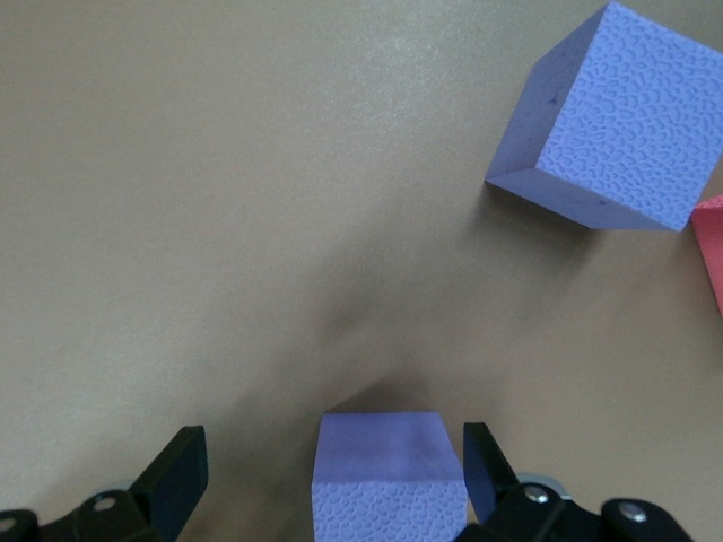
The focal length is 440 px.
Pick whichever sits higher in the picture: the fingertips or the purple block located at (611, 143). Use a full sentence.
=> The purple block located at (611, 143) is higher in the picture.
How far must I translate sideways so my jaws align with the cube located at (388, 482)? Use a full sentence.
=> The off-center distance of the cube located at (388, 482) from the gripper centerline is 2.0 centimeters to the right.
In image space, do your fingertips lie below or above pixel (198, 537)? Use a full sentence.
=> In the photo, the fingertips are above pixel (198, 537).
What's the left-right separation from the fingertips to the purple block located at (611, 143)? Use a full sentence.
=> The lateral shift required before the jaws line up with the purple block located at (611, 143) is 9.7 centimeters to the right.
